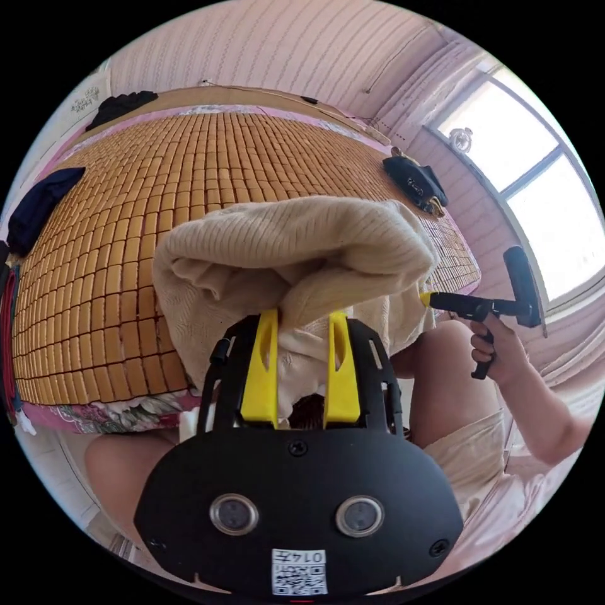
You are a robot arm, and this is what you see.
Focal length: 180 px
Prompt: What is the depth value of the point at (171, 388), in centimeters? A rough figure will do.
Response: 15cm.

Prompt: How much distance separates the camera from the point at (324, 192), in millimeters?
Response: 336mm.

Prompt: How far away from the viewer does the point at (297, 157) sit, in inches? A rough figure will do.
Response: 14in.

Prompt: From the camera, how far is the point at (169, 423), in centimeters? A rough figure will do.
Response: 15cm.

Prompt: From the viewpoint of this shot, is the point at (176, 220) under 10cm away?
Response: No.

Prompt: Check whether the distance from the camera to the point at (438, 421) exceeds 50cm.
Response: No.

